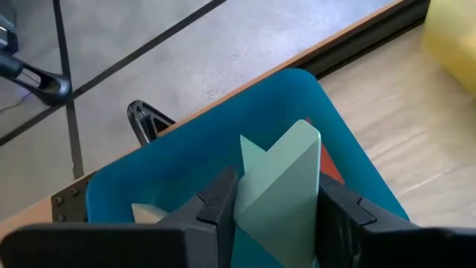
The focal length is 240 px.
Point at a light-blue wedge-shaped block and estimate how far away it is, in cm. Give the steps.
Pixel: (278, 184)
Opposite edges: (238, 190), (317, 195)
Size in pixels = √((317 - 238)² + (195 - 190)²) = 79 px
Actual size ≈ 2.7 cm
Distance from the camera = focal length × actual size / size in pixels = 240 × 2.7 / 79 = 8.2 cm
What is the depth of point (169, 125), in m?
0.27
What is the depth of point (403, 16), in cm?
20.9
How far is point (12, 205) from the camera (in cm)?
147.7
